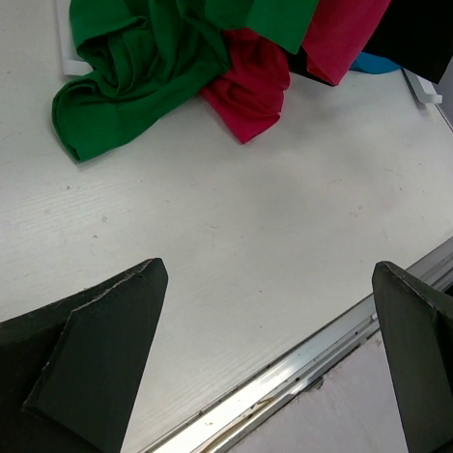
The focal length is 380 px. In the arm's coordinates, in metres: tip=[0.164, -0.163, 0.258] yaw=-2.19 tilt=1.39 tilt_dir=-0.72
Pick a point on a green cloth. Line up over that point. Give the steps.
Green cloth: at (152, 44)
Spot straight below the gripper: (147, 354)
Error right in the image: about -0.059 m
Error up in the image: about 0.326 m
Image right, in the arm's axes = (cos(yaw), sin(yaw)) = (cos(-2.19), sin(-2.19)) = (-0.580, -0.814)
Image up, in the arm's axes = (-sin(yaw), cos(yaw)) = (0.814, -0.580)
Move = error right * image right + error up * image up = -0.059 * (-0.580, -0.814) + 0.326 * (0.814, -0.580) = (0.300, -0.141) m
Target = tip + move = (0.164, -0.163) + (0.300, -0.141) = (0.464, -0.304) m
Length of the move = sqrt(0.300^2 + (-0.141)^2) = 0.331 m
Lined up to begin with (within 0.02 m)? 0.331 >= 0.02, so no
